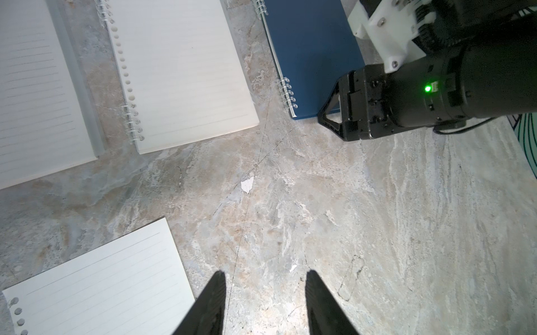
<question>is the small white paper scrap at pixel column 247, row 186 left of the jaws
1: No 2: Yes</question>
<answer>2</answer>
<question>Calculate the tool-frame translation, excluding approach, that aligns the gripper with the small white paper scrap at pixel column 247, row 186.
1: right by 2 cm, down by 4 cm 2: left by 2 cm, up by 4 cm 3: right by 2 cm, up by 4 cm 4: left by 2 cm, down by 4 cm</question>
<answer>4</answer>
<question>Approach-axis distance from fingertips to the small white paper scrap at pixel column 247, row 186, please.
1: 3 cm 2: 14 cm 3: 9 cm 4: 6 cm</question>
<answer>2</answer>
